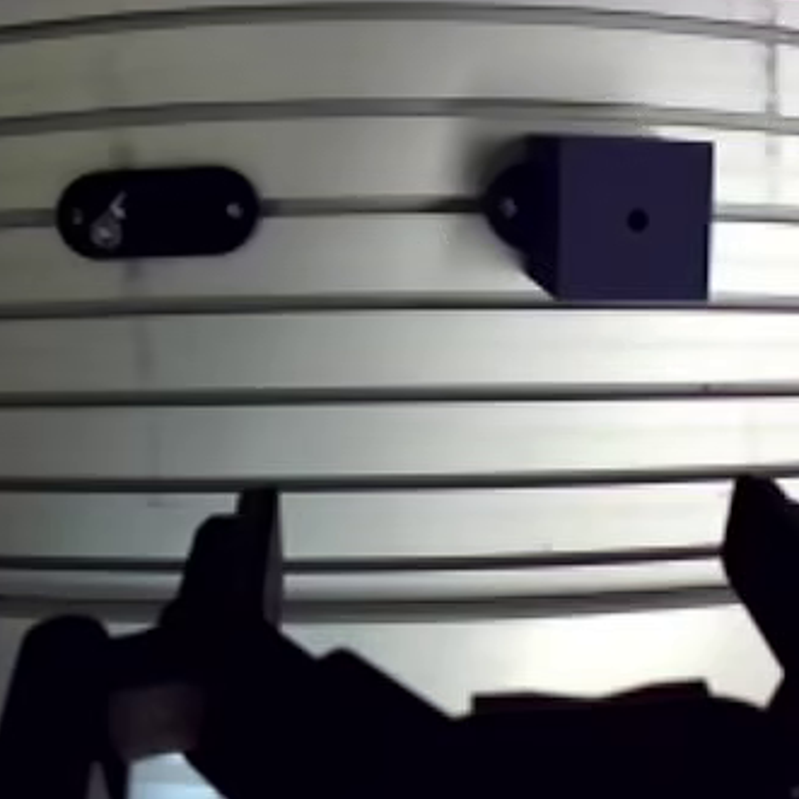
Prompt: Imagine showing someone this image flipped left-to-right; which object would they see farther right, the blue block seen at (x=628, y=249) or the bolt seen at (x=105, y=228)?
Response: The bolt.

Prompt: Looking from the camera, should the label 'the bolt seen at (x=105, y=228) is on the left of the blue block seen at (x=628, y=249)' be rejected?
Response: No.

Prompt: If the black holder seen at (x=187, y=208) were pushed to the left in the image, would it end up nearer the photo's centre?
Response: No.

